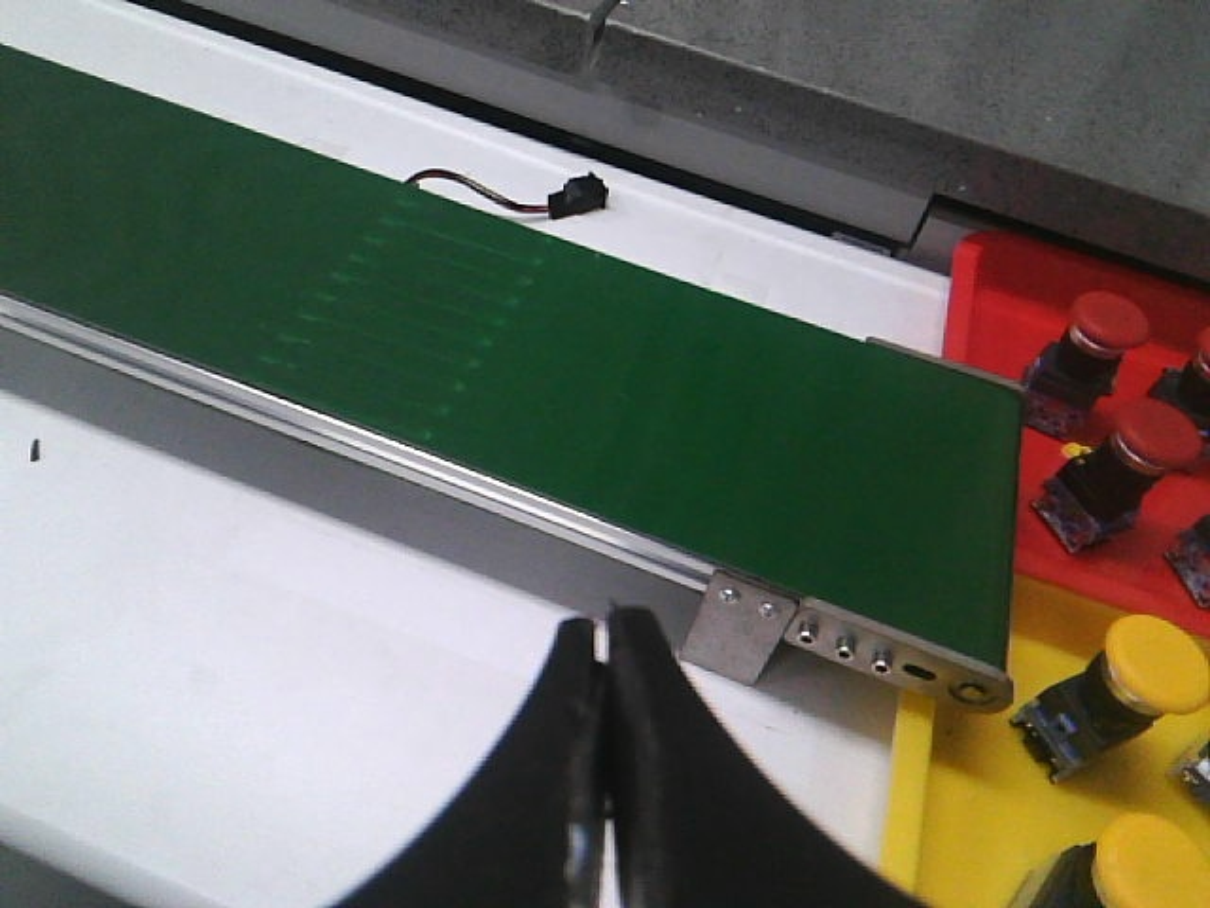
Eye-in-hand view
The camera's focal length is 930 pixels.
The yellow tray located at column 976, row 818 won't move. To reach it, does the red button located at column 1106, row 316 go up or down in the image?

down

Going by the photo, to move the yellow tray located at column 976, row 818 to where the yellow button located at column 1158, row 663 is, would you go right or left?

right

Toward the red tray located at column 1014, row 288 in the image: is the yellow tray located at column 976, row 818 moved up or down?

up

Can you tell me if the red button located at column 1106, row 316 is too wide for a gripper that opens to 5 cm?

no

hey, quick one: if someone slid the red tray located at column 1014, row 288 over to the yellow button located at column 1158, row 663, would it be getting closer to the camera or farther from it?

closer

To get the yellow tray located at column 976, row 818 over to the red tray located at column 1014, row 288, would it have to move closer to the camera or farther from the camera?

farther

